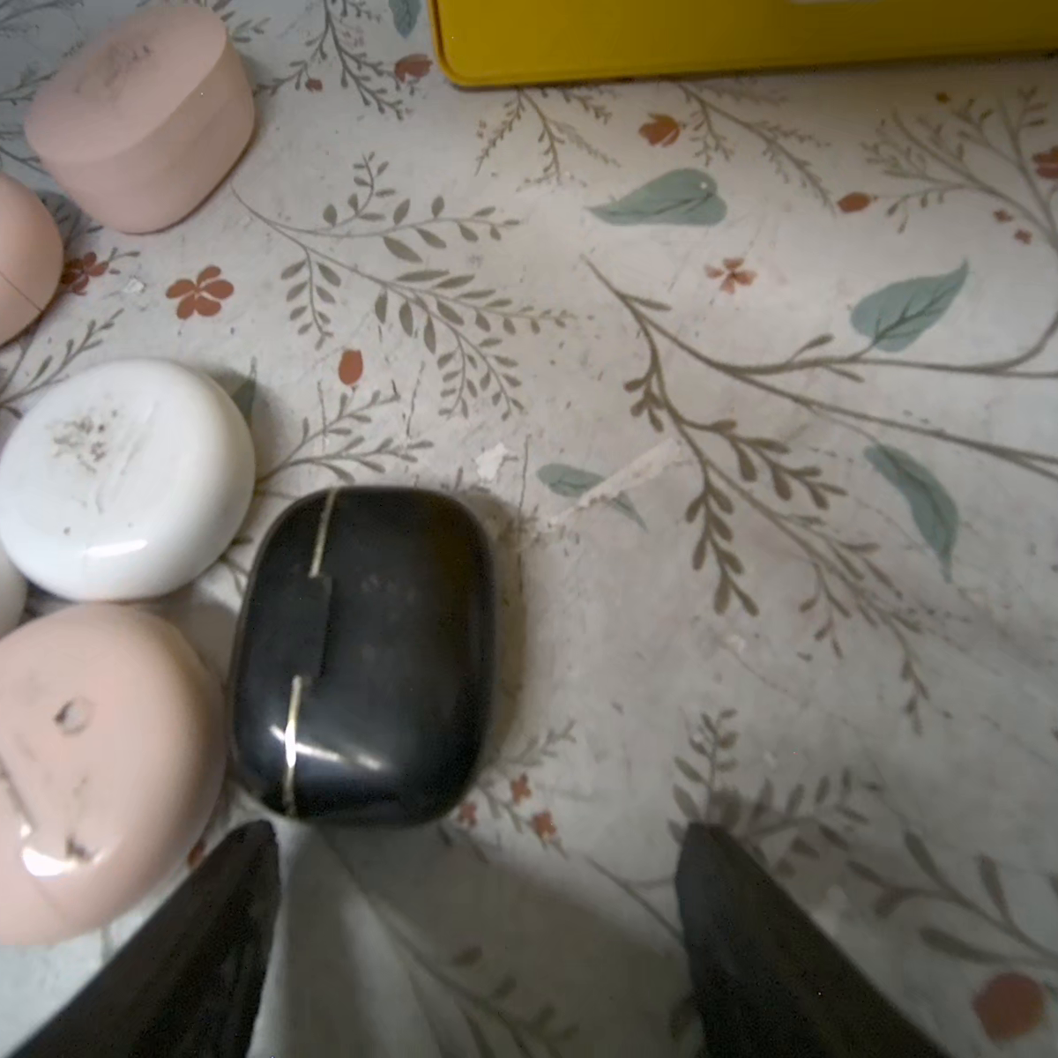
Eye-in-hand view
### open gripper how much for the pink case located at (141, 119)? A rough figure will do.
It's about 5 cm across.

